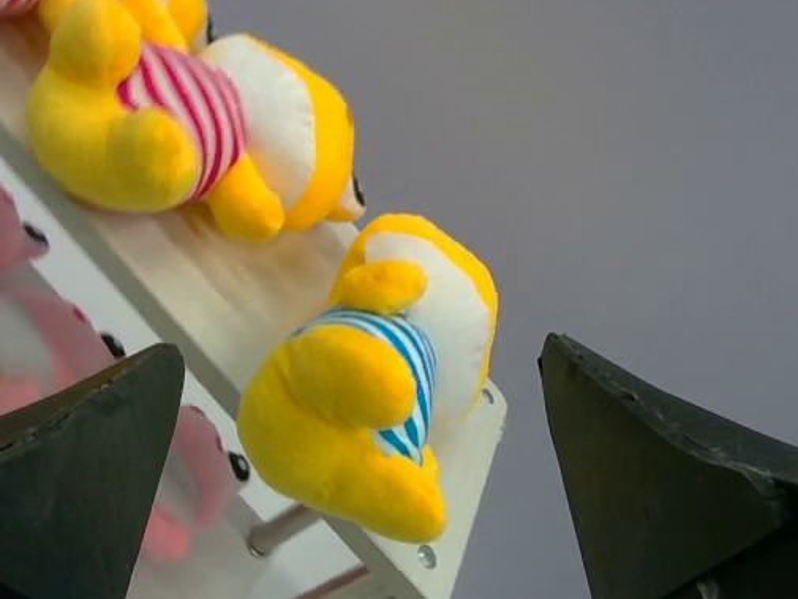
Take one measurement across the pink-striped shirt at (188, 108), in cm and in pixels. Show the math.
True span ≈ 6.6 cm
Edge pixels: (144, 44), (229, 168)
Span in the image = √((229 - 144)² + (168 - 44)²) = 150 px
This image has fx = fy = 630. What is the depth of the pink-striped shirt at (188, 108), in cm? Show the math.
Depth = focal length × true span / span in the image = 630 × 6.6 / 150 = 27.7 cm
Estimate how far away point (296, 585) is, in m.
0.64
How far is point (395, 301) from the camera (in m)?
0.28
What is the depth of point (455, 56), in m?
0.56
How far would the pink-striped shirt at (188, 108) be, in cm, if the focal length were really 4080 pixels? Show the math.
Depth = focal length × true span / span in the image = 4080 × 6.6 / 150 = 179.5 cm
